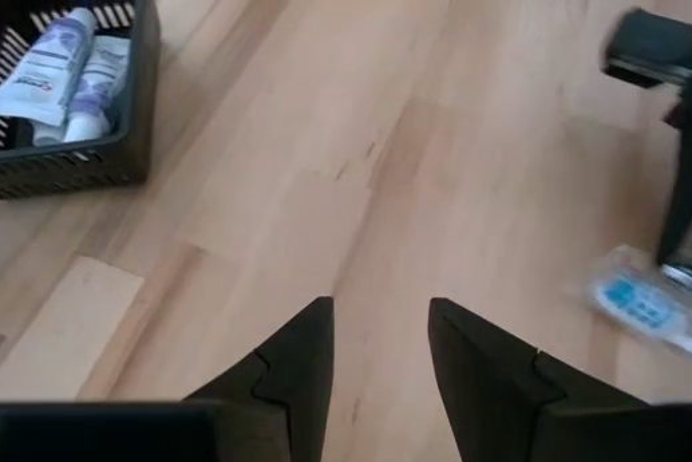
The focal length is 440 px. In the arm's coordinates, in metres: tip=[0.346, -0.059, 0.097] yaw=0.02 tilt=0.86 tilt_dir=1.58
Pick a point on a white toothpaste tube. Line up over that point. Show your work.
White toothpaste tube: at (34, 94)
Going straight down, the gripper lands at: (365, 396)
Gap right in the picture ≈ -0.181 m
Gap up in the picture ≈ 0.152 m
Picture right, in the arm's axes = (cos(yaw), sin(yaw)) = (cos(0.02), sin(0.02)) = (1.000, 0.020)
Picture up, in the arm's axes = (-sin(yaw), cos(yaw)) = (-0.020, 1.000)
Move = gap right * picture right + gap up * picture up = -0.181 * (1.000, 0.020) + 0.152 * (-0.020, 1.000) = (-0.184, 0.148) m
New position = tip + move = (0.346, -0.059) + (-0.184, 0.148) = (0.162, 0.089) m
Distance to move = sqrt((-0.184)^2 + 0.148^2) = 0.236 m
Lined up to begin with (within 0.02 m)? 0.236 >= 0.02, so no
